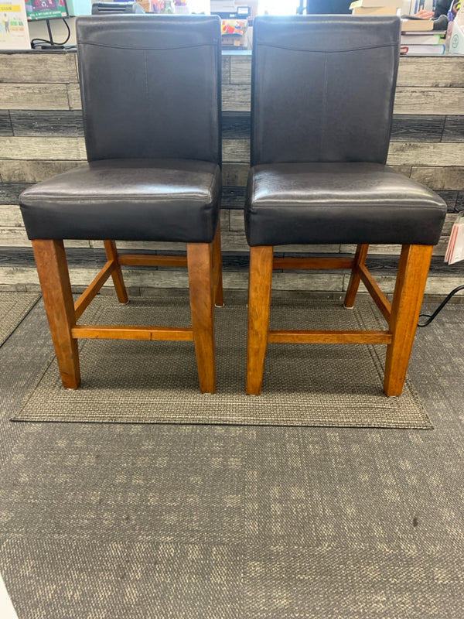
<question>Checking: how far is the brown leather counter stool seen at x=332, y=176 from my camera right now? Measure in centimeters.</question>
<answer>147.0</answer>
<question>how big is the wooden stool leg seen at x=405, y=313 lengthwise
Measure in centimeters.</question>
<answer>37.8</answer>
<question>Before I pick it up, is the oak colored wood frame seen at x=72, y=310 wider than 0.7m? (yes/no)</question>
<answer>No.</answer>
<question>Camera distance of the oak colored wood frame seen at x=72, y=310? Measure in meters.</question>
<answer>1.580</answer>
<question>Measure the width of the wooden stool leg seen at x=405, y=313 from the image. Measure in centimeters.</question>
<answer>6.8</answer>
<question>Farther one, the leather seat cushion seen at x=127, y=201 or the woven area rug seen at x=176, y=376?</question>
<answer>woven area rug</answer>
